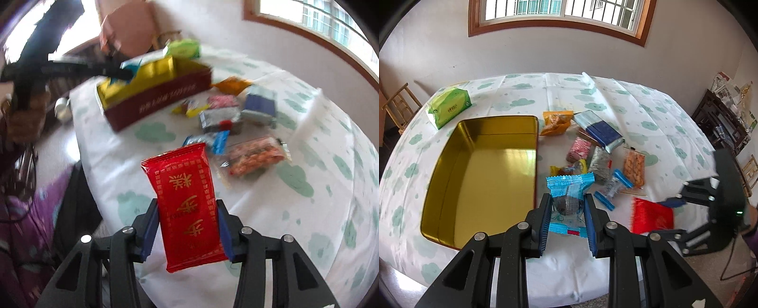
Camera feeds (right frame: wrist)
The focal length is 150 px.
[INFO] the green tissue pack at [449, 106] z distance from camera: 280 mm
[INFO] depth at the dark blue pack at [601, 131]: 281 mm
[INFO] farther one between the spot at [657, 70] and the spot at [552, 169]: the spot at [657, 70]
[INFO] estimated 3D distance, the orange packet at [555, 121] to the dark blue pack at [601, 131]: 94 mm
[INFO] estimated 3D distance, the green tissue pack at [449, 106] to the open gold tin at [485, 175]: 256 mm
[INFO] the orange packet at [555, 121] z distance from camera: 284 mm
